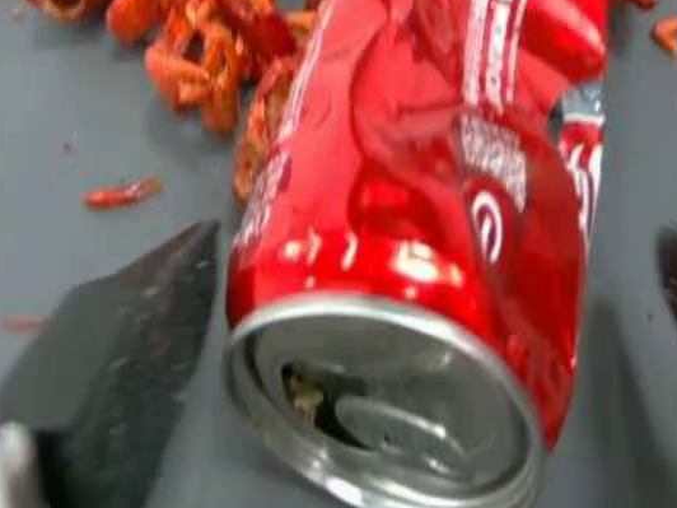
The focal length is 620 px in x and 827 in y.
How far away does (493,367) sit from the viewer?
0.098 meters

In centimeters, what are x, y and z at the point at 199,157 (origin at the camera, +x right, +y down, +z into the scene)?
(-4.3, -2.3, 19.5)

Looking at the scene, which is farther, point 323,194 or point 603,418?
point 603,418

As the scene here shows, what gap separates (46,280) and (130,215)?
26 mm

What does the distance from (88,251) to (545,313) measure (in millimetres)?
130

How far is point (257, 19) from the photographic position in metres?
0.193

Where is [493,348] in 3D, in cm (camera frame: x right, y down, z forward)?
(2.5, 1.1, 9.8)

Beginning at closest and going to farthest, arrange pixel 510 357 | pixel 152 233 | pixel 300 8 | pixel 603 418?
pixel 510 357, pixel 603 418, pixel 152 233, pixel 300 8

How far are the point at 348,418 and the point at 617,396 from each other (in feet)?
0.201

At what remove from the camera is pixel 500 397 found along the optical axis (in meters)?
0.101

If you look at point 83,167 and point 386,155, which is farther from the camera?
point 83,167

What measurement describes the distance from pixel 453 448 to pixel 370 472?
19mm

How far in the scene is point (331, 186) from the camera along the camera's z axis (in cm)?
10.7

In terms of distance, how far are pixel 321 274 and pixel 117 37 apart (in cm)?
17.0

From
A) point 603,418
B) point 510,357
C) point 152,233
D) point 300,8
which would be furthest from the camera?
point 300,8

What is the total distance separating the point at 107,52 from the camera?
0.765 ft

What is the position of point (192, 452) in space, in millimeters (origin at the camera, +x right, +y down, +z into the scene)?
(-32, 33, 141)

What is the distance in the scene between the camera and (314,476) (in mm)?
128

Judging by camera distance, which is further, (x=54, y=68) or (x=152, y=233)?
(x=54, y=68)

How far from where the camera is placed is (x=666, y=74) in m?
0.185

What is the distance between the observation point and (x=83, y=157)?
0.203 metres

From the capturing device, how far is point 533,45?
5.25 inches
